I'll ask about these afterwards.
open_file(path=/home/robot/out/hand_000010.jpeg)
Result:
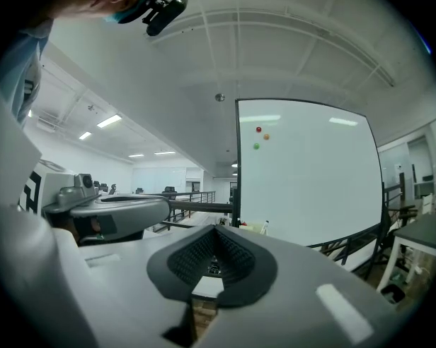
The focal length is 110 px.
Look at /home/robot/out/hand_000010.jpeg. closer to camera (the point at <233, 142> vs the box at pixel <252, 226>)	The box at pixel <252, 226>
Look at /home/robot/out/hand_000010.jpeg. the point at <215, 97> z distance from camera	176 cm
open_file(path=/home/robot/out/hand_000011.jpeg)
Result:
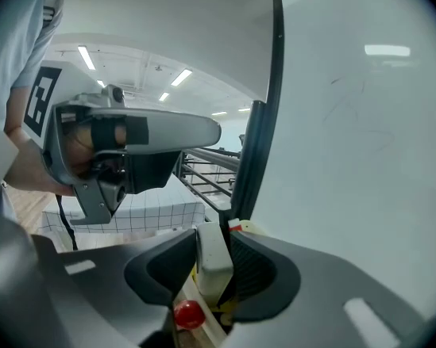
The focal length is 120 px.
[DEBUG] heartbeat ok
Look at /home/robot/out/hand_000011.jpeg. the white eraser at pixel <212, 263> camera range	9 cm
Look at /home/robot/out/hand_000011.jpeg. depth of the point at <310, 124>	10 cm
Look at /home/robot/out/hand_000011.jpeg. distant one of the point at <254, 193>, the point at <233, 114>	The point at <233, 114>
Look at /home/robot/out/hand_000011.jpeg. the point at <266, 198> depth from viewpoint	15 cm
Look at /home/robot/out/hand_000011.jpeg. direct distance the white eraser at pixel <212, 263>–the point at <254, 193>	11 cm
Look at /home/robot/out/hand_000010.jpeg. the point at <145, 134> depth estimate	347 cm
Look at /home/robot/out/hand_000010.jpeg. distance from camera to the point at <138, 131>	325 cm
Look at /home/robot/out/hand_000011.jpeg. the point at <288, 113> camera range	12 cm
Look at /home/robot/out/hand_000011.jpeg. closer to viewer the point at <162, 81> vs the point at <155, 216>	The point at <155, 216>
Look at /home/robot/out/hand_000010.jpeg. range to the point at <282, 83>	179 cm
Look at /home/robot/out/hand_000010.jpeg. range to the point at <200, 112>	289 cm
